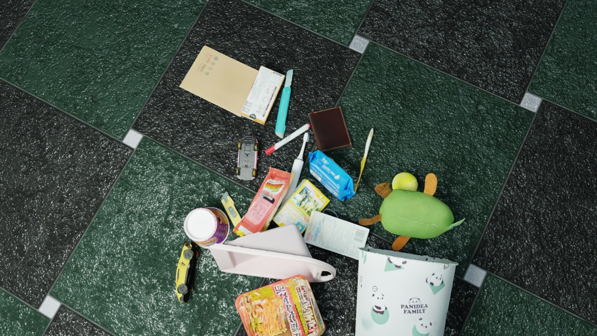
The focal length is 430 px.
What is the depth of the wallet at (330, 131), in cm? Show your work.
Edge pixels: (324, 109), (336, 150)
Actual size ≈ 11.6 cm
Size in pixels = √((336 − 324)² + (150 − 109)²) = 43 px
Distance from the camera = focal length × actual size ÷ size in pixels = 430 × 11.6 ÷ 43 = 116.0 cm
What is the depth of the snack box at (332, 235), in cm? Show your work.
Edge pixels: (306, 226), (365, 245)
Actual size ≈ 15.8 cm
Size in pixels = √((365 − 306)² + (245 − 226)²) = 62 px
Distance from the camera = focal length × actual size ÷ size in pixels = 430 × 15.8 ÷ 62 = 109.6 cm
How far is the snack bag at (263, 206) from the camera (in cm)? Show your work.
Edge pixels: (280, 170), (241, 236)
Actual size ≈ 20.1 cm
Size in pixels = √((280 − 241)² + (236 − 170)²) = 77 px
Distance from the camera = focal length × actual size ÷ size in pixels = 430 × 20.1 ÷ 77 = 112.2 cm
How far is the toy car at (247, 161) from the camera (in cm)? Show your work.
Edge pixels: (248, 136), (245, 180)
Actual size ≈ 12.3 cm
Size in pixels = √((248 − 245)² + (180 − 136)²) = 44 px
Distance from the camera = focal length × actual size ÷ size in pixels = 430 × 12.3 ÷ 44 = 120.2 cm
